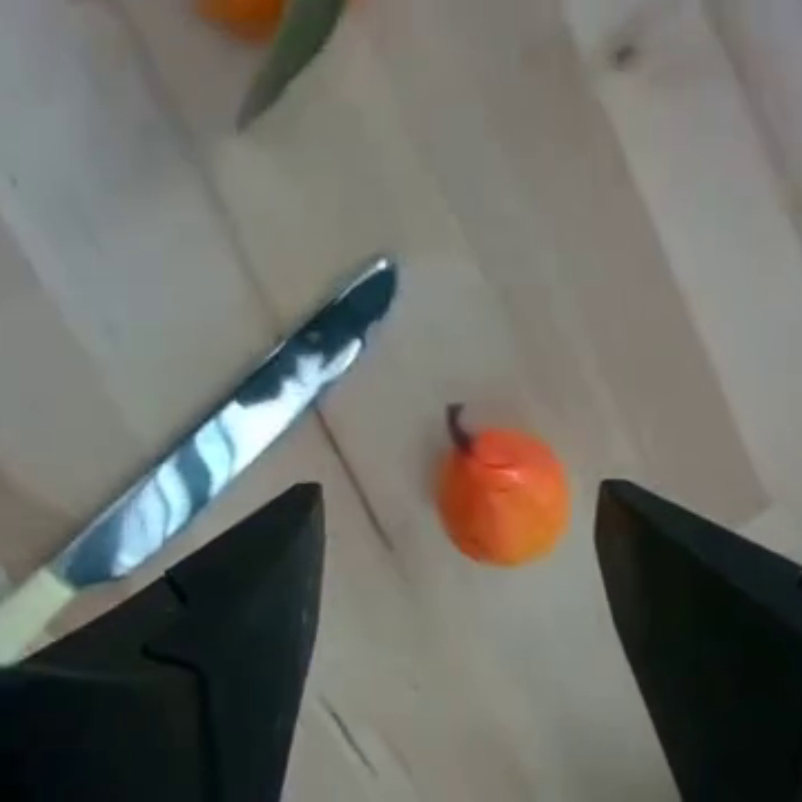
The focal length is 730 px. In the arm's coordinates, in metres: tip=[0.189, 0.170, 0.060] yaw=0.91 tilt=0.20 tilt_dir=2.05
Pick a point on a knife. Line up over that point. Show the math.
Knife: pixel (223, 448)
Spot straight below the gripper: (426, 420)
Offset right in the picture: about -0.048 m
Offset up in the picture: about -0.005 m
Picture right, in the arm's axes = (cos(yaw), sin(yaw)) = (cos(0.91), sin(0.91)) = (0.614, 0.790)
Picture up, in the arm's axes = (-sin(yaw), cos(yaw)) = (-0.790, 0.614)
Move = offset right * picture right + offset up * picture up = -0.048 * (0.614, 0.790) + (-0.005) * (-0.790, 0.614) = (-0.026, -0.041) m
Goal = tip + move = (0.189, 0.170) + (-0.026, -0.041) = (0.163, 0.129) m
Distance to move = sqrt((-0.026)^2 + (-0.041)^2) = 0.049 m
Lined up before the move (within 0.02 m)? 0.049 >= 0.02, so no
